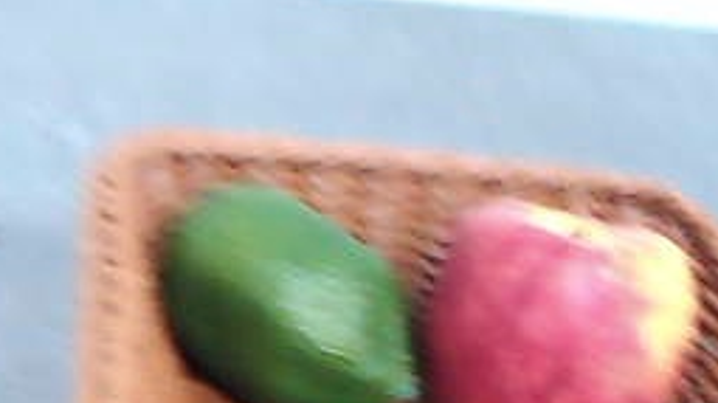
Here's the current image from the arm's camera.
Camera stays still; the apple at (564,317) moves. Right or left to be horizontally centred?
Answer:
left
Is the width of the green fruit at (288,311) larger than 7 centimetres? (yes/no)
Answer:
no
With respect to the green fruit at (288,311), what is the relative position of the apple at (564,317) along the camera's left/right, up/down and forward/back axes? In cm, please. Use signs: + is right and down and forward.
Answer:
[6.9, 0.3, -1.9]
